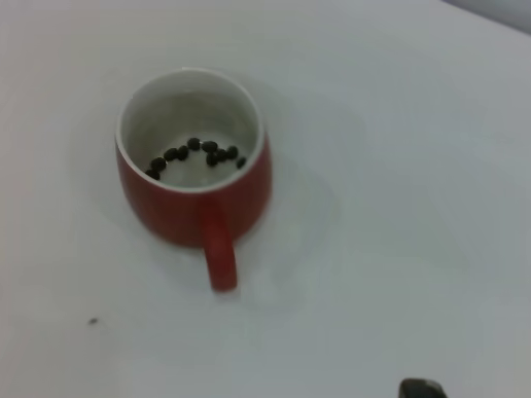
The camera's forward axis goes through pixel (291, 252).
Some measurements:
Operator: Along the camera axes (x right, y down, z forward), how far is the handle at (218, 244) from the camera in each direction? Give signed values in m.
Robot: -0.042, -0.004, 0.355
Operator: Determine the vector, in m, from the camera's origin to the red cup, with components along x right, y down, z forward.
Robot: -0.050, -0.026, 0.340
